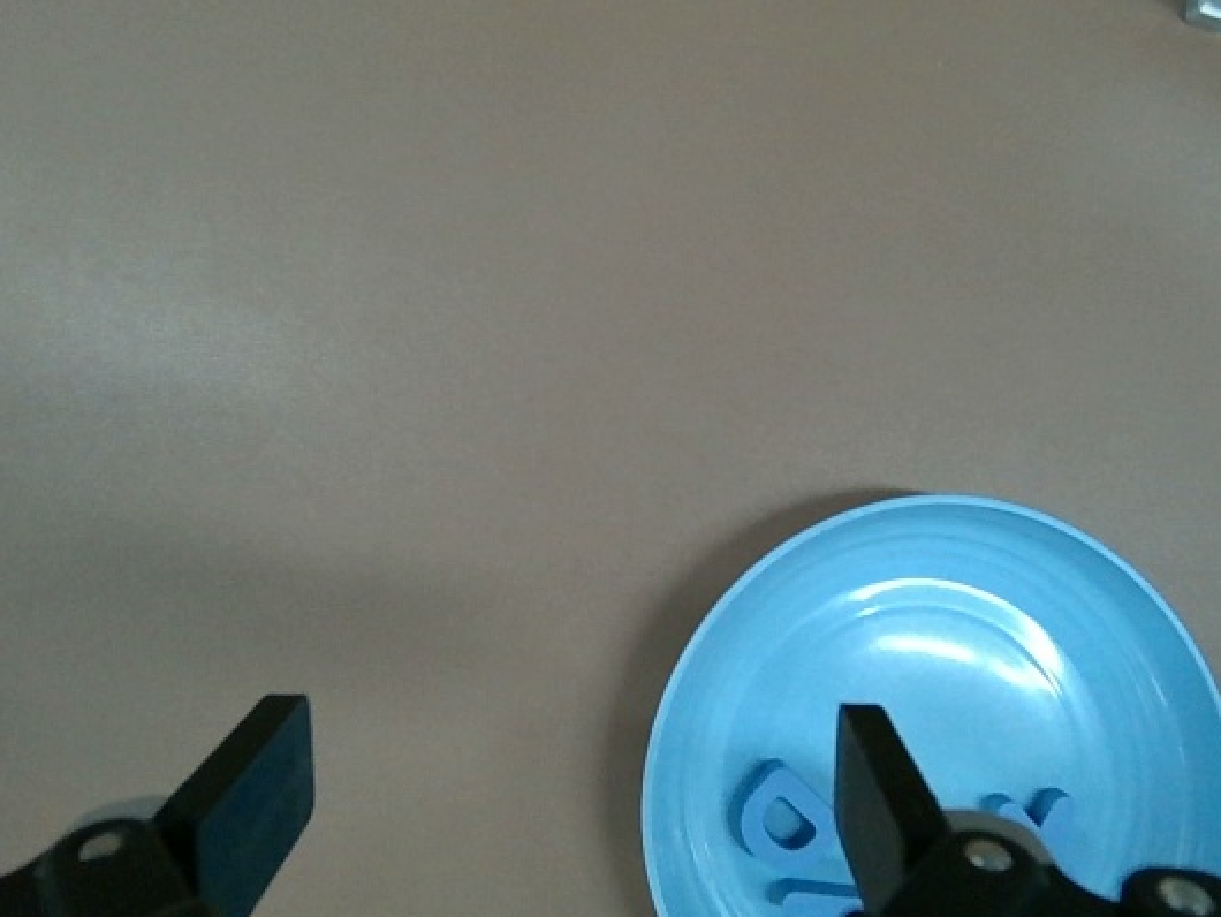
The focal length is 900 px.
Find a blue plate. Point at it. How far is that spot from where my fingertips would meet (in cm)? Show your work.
Where the fingertips would meet: at (575, 744), depth ≈ 16.4 cm
Blue plate: at (1051, 696), depth ≈ 31.0 cm
Ahead = object depth - fingertip depth = 31.0 - 16.4 = 14.6 cm
Right of the fingertips ≈ 15.7 cm
Down from the fingertips ≈ 3.9 cm
Straight-line distance = √(ahead² + right² + down²) = √(14.6² + 15.7² + 3.9²) = 21.8 cm
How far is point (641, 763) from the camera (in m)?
0.31
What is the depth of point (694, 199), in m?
0.33
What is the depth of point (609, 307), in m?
0.32
